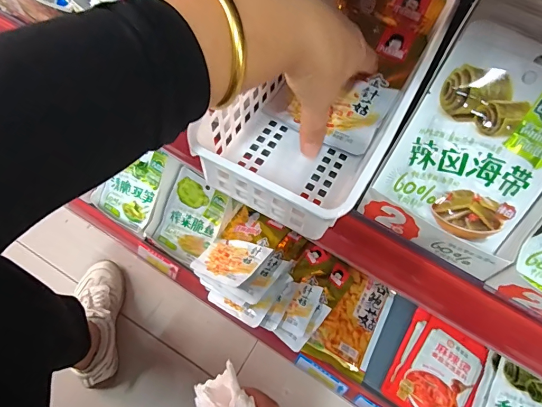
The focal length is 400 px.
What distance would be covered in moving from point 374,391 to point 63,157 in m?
0.589

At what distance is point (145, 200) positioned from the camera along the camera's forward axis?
2.248 feet

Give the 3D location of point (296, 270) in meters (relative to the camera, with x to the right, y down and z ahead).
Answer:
(0.040, 0.106, 0.630)

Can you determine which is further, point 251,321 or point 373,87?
point 251,321

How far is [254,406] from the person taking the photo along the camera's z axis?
0.305m

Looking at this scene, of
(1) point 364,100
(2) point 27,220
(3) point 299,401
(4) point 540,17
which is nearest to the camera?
(2) point 27,220

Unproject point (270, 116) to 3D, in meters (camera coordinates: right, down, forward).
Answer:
(0.000, -0.078, 0.357)

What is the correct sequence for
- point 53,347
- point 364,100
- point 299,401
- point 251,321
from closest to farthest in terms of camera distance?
point 364,100
point 53,347
point 251,321
point 299,401

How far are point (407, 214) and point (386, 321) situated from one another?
42.6 centimetres

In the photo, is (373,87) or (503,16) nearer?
(503,16)

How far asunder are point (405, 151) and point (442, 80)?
60 mm

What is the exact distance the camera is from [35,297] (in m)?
0.485

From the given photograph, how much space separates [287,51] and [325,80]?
0.046m

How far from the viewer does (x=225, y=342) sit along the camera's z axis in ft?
2.665

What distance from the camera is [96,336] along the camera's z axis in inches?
27.03

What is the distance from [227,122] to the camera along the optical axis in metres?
0.309

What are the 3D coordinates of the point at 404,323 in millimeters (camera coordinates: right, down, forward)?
(225, 202, 668)

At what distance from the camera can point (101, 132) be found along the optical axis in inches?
7.96

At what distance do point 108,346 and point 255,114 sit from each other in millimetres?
571

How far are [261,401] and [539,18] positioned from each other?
13.69 inches

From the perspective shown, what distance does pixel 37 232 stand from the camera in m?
0.860

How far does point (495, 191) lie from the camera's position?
0.999 feet

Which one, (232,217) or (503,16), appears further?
(232,217)
